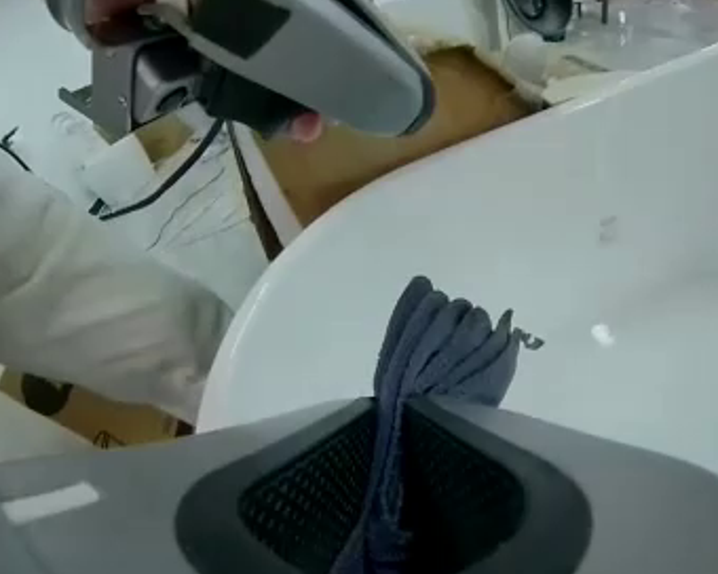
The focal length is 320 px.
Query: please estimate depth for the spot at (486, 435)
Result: 77 millimetres
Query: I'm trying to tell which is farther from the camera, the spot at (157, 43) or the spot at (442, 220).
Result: The spot at (442, 220)
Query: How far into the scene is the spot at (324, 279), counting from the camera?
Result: 391 millimetres
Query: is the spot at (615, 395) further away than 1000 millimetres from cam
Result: No
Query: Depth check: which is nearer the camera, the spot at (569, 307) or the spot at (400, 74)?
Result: The spot at (400, 74)
